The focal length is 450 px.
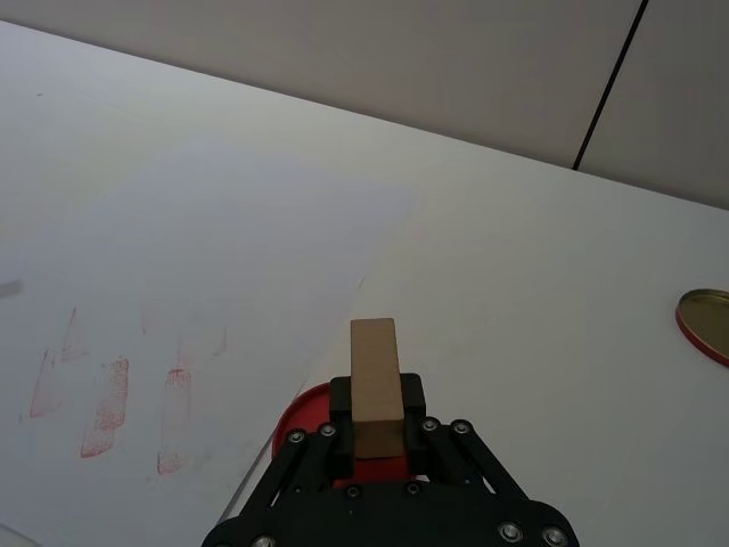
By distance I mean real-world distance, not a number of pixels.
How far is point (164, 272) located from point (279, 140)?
7.21 inches

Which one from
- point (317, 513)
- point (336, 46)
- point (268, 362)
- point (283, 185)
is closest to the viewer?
point (317, 513)

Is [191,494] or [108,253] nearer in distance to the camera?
[191,494]

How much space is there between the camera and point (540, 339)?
10.55 inches

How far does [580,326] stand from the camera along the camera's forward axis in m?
0.28

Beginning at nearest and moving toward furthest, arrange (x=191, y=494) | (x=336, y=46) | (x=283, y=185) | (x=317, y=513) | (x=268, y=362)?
(x=317, y=513) → (x=191, y=494) → (x=268, y=362) → (x=283, y=185) → (x=336, y=46)

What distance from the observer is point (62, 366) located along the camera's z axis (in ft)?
0.75

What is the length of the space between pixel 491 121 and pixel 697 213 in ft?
0.65

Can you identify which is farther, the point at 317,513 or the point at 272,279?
the point at 272,279

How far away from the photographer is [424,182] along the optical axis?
378 mm

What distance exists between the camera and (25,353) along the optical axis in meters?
0.23

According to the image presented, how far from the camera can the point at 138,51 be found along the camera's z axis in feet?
1.87

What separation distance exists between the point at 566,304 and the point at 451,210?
0.372 feet

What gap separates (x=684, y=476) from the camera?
21.0cm

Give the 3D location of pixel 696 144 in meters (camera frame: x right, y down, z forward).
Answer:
(0.289, -0.114, 0.389)

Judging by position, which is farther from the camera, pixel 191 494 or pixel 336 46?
pixel 336 46

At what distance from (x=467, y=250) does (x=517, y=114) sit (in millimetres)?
195

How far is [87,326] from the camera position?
24.9 centimetres

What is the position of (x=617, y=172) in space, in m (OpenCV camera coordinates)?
(0.241, -0.097, 0.427)

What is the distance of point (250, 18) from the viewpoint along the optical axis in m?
0.49

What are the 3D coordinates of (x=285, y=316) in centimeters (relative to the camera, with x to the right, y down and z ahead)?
(-4.9, 2.6, 26.8)

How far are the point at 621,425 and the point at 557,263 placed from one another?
0.401 feet
